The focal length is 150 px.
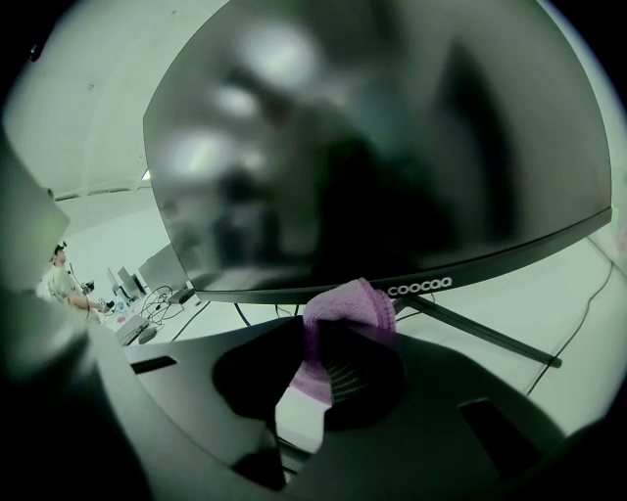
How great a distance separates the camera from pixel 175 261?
564mm

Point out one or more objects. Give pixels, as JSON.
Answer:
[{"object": "purple cloth", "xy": [346, 305]}]
